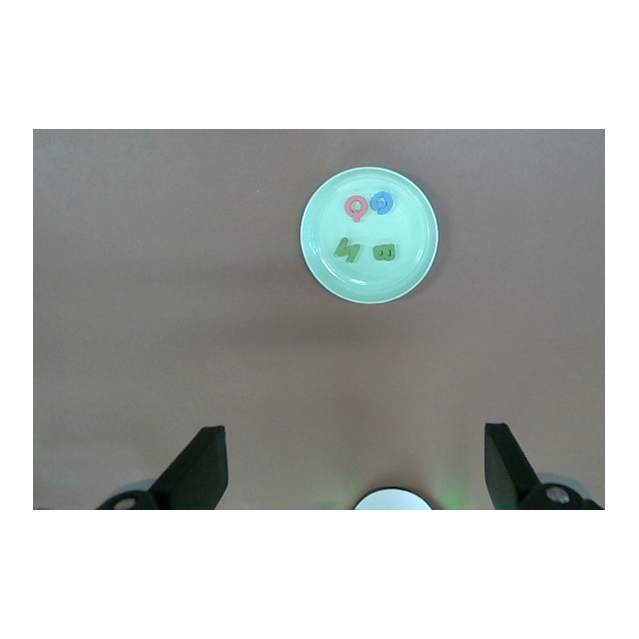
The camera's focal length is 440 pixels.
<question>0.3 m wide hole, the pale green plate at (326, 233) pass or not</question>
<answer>Yes.</answer>
